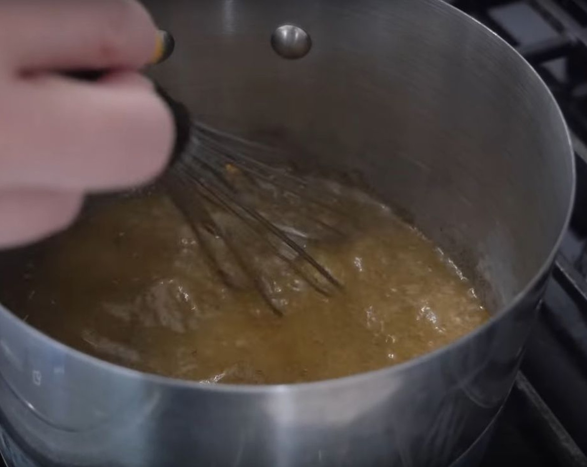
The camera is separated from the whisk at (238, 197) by 48.4cm.
